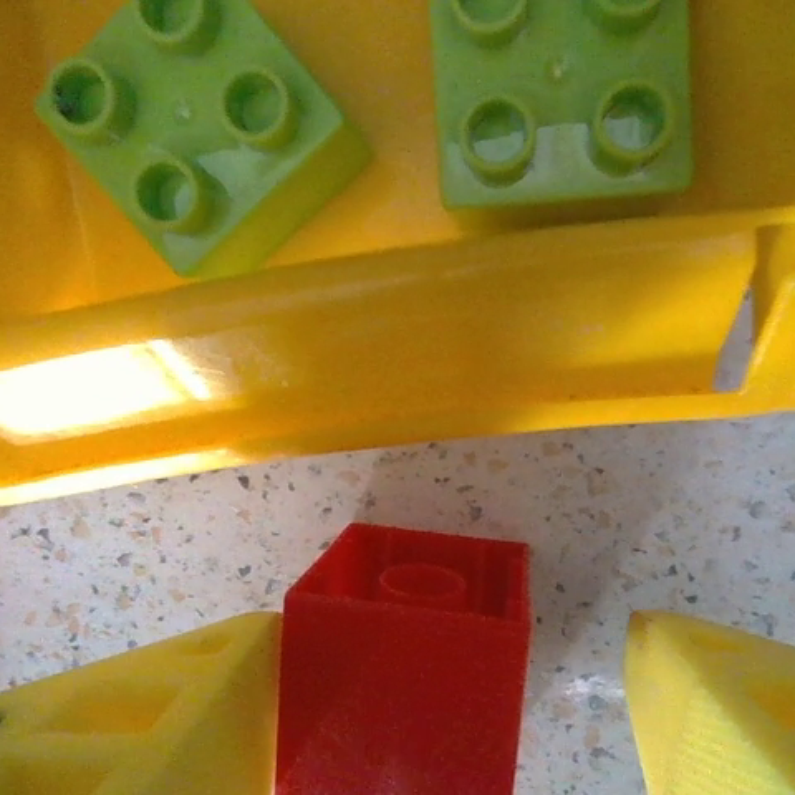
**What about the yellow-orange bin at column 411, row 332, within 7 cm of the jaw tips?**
yes

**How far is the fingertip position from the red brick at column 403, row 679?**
15 mm.

